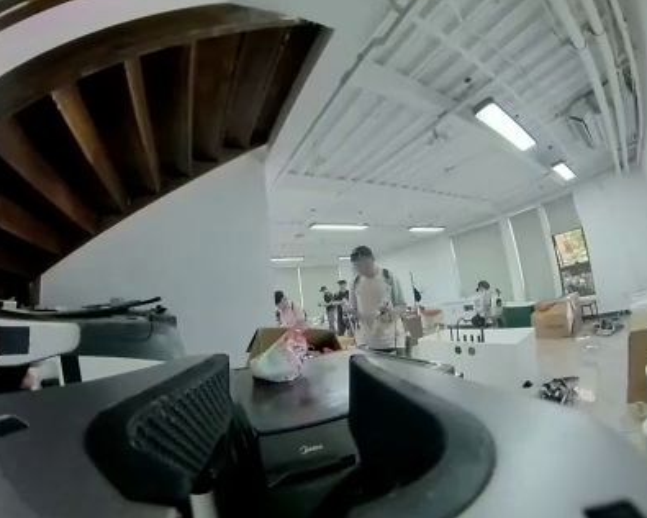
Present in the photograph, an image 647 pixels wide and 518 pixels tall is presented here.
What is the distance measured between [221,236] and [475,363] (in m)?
3.543

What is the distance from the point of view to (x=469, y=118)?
6.606 ft

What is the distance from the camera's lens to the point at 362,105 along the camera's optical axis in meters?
1.956

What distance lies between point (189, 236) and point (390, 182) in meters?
3.020

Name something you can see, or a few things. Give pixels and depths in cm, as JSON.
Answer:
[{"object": "washing machine", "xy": [308, 431], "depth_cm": 50.1}]

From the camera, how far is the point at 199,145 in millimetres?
1614

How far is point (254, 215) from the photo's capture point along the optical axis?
84.18 inches

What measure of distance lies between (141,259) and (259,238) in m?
1.008

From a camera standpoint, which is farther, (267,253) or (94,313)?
(267,253)

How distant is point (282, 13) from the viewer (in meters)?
0.862

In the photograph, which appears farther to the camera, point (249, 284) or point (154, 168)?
point (249, 284)

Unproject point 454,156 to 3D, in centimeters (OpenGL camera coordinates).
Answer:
(181.2, 133.0, -305.4)

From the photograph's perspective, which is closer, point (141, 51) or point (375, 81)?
point (141, 51)

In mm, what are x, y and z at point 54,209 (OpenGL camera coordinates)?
(-1636, 264, -970)

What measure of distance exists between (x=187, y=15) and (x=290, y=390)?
1.483 m

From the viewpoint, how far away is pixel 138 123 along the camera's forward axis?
0.884 metres

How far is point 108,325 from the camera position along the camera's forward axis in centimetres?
48.6

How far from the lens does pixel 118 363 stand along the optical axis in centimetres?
43.6
